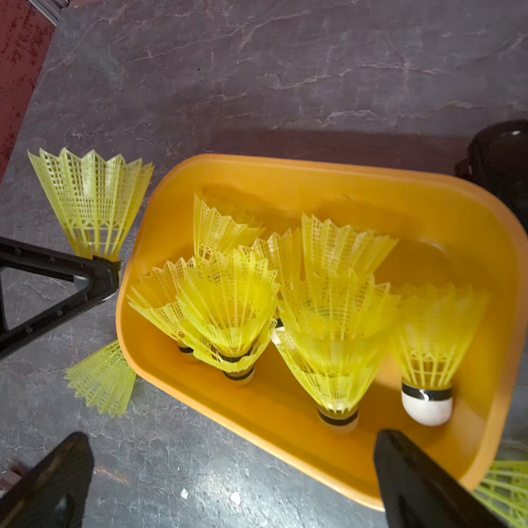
Which vertical rule-of-thirds line is the stray shuttlecock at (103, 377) nearer to: left or right?
Answer: left
Is it false that the stray shuttlecock sits left of the photo's centre?
Answer: no
